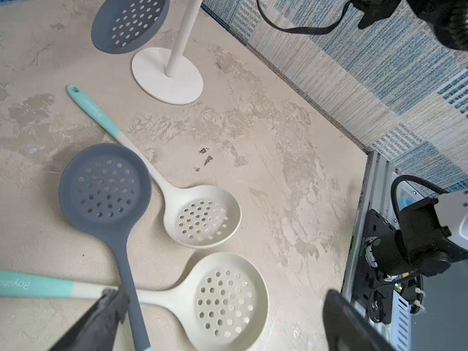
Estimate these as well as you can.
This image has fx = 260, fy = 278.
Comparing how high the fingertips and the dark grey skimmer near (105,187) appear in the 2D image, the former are lower.
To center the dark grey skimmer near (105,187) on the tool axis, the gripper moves 14.5 cm to the left and 8.6 cm down.
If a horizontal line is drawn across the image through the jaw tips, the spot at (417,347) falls below it.
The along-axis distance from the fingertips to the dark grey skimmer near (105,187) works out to 20.2 cm.
